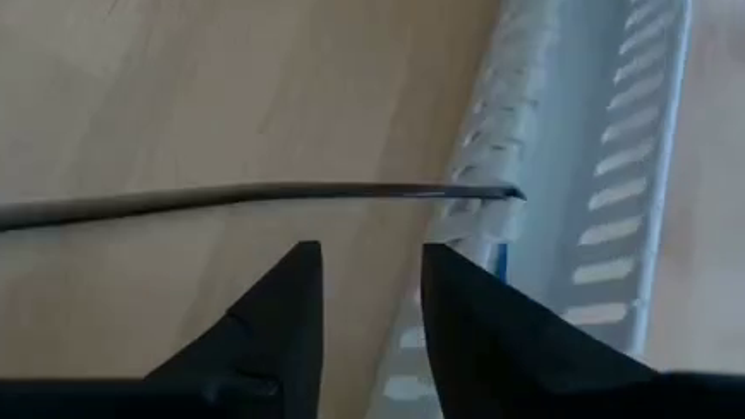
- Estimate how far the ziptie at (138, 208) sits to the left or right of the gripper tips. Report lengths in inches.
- 2.3in to the left
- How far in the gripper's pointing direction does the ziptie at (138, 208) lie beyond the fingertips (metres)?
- 0.050m
